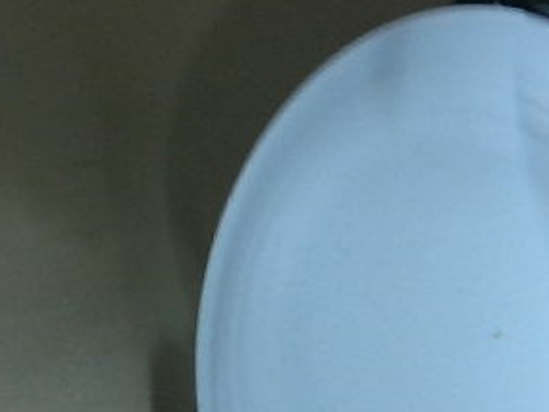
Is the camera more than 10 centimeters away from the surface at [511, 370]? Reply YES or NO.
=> YES
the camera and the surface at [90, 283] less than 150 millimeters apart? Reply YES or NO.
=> NO
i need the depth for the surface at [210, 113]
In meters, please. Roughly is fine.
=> 0.24 meters
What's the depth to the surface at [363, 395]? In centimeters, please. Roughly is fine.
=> 25 centimeters
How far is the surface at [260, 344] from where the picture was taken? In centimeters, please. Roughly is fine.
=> 24 centimeters
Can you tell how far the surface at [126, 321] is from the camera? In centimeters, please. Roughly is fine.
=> 24 centimeters
